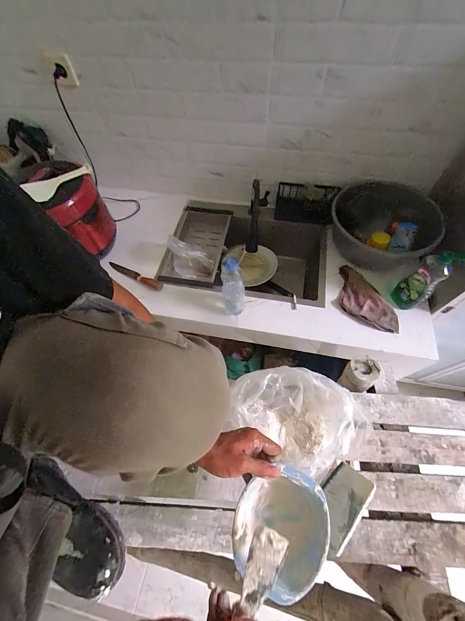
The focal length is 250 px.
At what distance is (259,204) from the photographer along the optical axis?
1.082m

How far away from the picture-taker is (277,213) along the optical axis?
3.572 ft

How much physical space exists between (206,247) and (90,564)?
95.9 centimetres

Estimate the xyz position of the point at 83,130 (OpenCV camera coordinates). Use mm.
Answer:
(-634, -766, 1084)

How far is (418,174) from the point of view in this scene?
99.5 centimetres

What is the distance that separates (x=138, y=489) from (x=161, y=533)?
89 millimetres

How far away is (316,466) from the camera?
18.53 inches

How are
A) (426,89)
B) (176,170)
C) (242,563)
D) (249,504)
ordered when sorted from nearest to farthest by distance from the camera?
(242,563) < (249,504) < (426,89) < (176,170)

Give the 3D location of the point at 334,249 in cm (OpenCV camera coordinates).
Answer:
(36.3, -21.9, 91.1)

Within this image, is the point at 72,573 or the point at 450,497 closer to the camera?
the point at 72,573

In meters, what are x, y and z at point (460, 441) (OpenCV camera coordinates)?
(0.472, 0.272, 0.527)

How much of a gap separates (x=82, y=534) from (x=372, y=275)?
1035mm

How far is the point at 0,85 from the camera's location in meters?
0.968

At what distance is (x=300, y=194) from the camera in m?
1.007

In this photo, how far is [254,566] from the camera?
1.072ft

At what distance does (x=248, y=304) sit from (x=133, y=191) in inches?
33.20

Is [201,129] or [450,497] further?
[201,129]

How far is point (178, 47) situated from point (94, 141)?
1.862 feet

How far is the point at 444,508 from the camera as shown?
18.81 inches

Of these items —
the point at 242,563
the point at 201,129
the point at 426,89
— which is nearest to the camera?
the point at 242,563

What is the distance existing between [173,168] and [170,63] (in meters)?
0.336

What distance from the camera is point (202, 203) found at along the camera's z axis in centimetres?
118.4

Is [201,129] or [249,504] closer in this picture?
[249,504]
